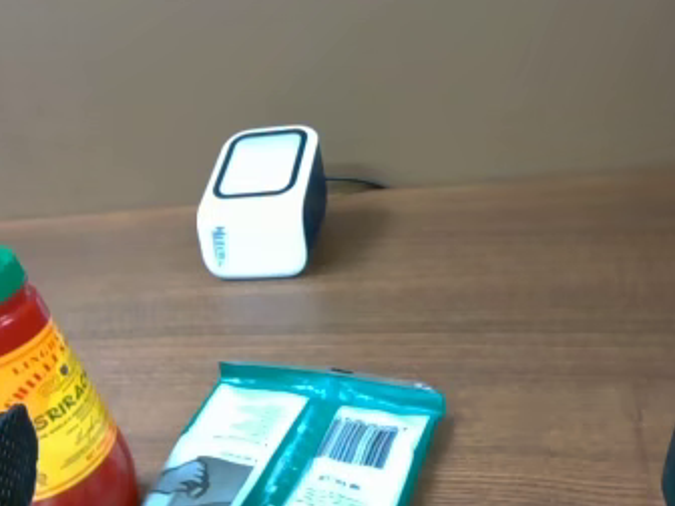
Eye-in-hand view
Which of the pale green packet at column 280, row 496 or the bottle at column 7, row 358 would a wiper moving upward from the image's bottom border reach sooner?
The pale green packet.
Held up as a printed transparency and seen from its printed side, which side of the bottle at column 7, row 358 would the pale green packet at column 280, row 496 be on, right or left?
Right.
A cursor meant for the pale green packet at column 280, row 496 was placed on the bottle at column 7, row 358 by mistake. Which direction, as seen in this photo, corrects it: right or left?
Right.
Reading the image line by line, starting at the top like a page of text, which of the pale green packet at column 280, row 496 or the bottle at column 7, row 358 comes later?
The pale green packet.
